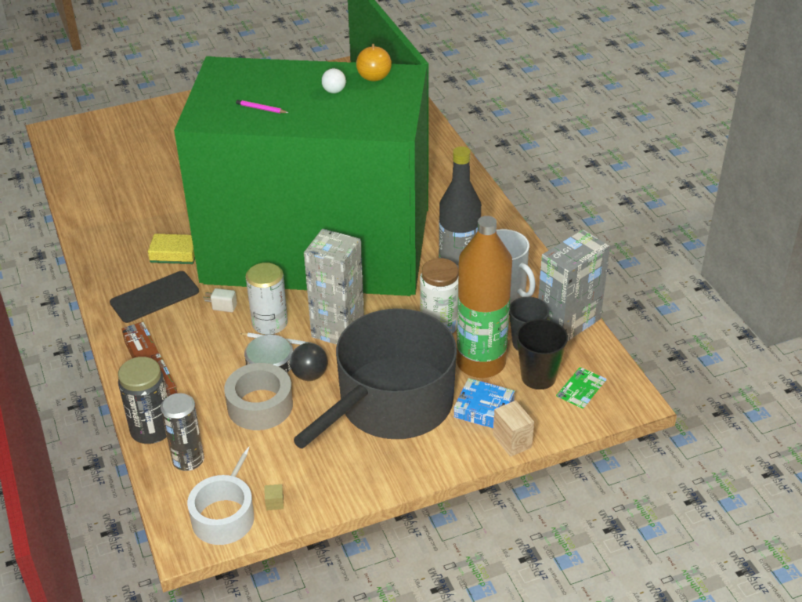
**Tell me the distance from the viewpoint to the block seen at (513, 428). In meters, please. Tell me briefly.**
About 1.93 m.

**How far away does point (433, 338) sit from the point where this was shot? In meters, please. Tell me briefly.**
Somewhere near 2.07 m.

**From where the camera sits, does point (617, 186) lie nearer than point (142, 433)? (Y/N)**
N

